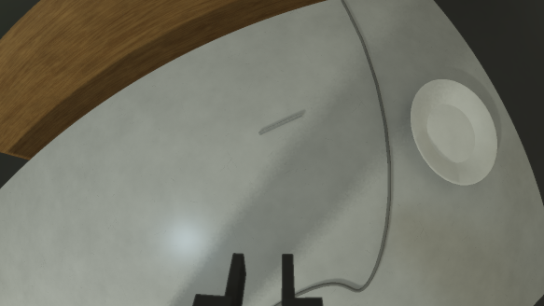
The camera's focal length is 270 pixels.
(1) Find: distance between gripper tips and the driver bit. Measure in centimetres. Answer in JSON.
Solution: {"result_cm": 27.3}
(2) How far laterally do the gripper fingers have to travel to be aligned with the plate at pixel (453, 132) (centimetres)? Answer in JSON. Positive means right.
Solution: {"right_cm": 29.0}
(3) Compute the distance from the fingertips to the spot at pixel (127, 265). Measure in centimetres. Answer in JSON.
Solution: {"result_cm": 33.4}
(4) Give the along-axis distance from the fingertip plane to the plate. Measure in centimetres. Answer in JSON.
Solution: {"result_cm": 27.0}
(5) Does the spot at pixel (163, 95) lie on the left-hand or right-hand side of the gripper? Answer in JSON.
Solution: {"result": "left"}
